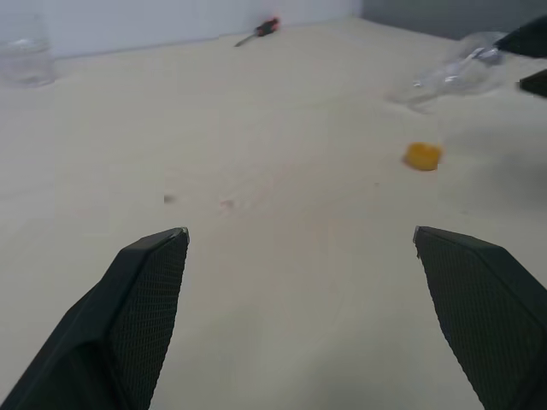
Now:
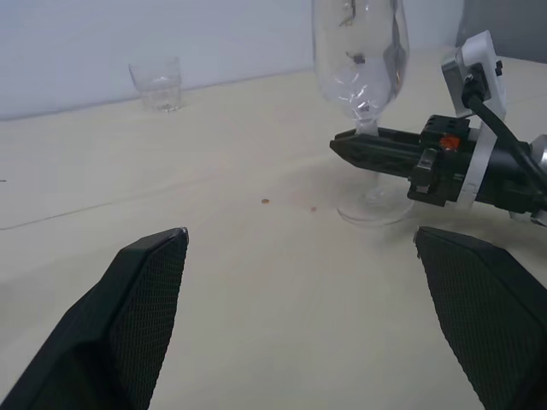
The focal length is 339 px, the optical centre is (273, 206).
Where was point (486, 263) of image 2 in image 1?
on the gripper
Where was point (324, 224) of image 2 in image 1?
[242, 222]
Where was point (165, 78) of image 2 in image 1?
[26, 41]
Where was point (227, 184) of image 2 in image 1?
[117, 179]
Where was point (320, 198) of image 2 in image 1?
[235, 189]
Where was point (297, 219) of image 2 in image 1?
[209, 219]
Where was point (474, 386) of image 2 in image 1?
on the gripper
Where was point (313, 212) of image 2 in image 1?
[227, 208]
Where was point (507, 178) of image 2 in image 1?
moved
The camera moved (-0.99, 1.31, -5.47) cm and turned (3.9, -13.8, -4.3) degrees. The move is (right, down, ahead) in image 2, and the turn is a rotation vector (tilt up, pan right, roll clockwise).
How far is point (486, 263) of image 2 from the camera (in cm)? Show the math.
Match in image 1: it moves with the camera, so can't triangulate
Estimated depth ~ 7.2 cm
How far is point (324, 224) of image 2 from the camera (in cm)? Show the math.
Match in image 1: (242, 222)
Lens distortion: small
With the camera's turn undone = (242, 222) rotated by (-3.9, 13.8, 4.3) degrees = (322, 246)
Shift in y = 246 - 224 = 22 px
Pixels from centre = 246 - 206 = 40 px
Depth = (focal length * move down - pixels from centre * move ahead) / shift = (339 * 1.31 - 40 * (-5.47)) / 22 = (444.09 - (-218.8)) / 22 = 662.89 / 22 = 30.1 cm
